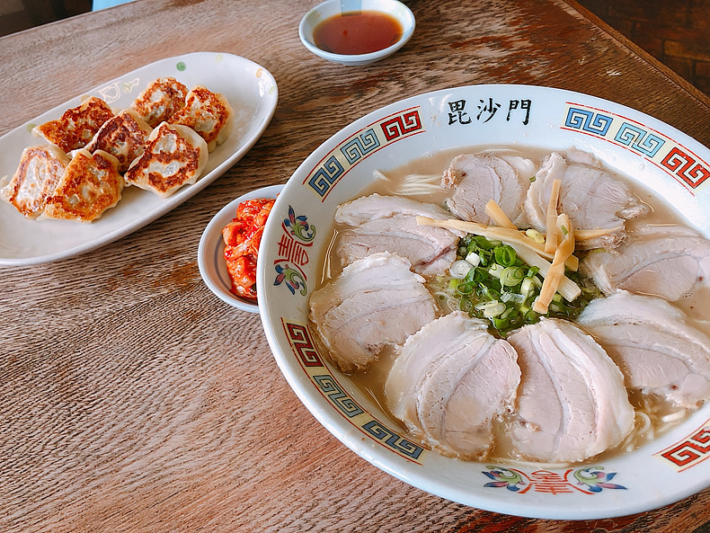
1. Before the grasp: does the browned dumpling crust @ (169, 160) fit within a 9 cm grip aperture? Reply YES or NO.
YES
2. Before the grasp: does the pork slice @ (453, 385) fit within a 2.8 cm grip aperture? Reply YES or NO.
NO
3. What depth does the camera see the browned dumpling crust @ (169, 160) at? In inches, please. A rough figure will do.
It's roughly 17 in from the lens.
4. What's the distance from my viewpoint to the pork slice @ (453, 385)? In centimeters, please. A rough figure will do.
It's 32 cm away.
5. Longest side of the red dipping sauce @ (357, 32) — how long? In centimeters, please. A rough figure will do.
Maybe 7 cm.
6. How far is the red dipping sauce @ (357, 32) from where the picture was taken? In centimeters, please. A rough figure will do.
Roughly 52 cm.
